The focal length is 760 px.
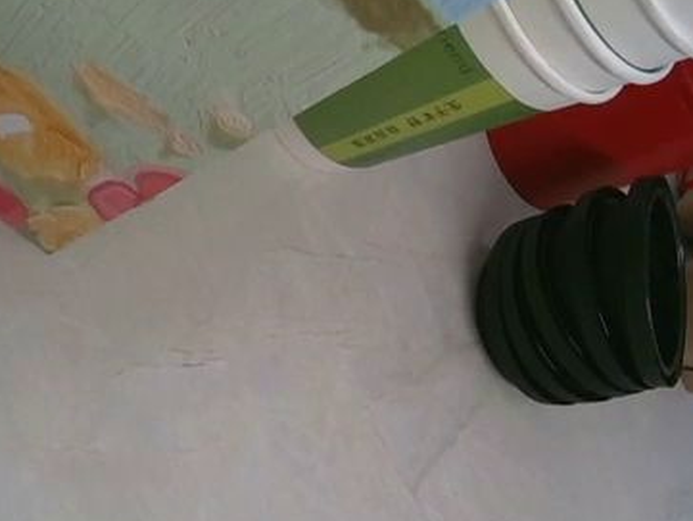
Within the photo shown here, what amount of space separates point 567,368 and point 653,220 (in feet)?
0.261

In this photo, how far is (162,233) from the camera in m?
0.246

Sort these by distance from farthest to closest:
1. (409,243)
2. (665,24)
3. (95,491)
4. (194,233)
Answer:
(409,243), (194,233), (95,491), (665,24)

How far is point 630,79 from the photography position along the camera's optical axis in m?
0.207

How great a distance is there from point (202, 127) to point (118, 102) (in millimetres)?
19

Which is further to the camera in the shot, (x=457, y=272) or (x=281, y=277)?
(x=457, y=272)

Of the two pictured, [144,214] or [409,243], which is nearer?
[144,214]

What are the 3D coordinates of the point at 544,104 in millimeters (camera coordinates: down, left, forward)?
(-45, -58, 230)

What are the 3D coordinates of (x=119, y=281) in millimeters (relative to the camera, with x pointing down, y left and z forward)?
(7, 71, 231)

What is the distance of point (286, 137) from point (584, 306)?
0.447ft

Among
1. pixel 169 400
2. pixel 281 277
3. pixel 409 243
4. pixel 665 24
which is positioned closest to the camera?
pixel 665 24

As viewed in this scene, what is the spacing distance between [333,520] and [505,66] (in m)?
0.164

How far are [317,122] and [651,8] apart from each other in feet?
0.412

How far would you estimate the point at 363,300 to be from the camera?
307 mm

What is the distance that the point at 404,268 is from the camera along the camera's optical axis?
33.0 centimetres

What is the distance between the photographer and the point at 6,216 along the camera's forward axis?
0.207 meters

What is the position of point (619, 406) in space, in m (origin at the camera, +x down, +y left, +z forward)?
(0.083, -0.153, 0.435)

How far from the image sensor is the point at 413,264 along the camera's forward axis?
33.5cm

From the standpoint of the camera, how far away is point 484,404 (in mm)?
348

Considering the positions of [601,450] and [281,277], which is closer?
[281,277]

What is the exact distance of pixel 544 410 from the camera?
381 millimetres

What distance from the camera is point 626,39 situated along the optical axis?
7.42 inches

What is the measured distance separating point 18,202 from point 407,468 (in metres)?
0.183
